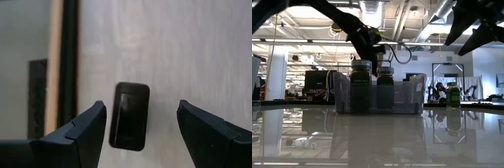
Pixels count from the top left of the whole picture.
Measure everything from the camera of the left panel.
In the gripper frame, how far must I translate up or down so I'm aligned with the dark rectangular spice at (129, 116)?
1.9 cm down.

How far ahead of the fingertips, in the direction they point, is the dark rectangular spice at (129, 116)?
About 2.1 cm.

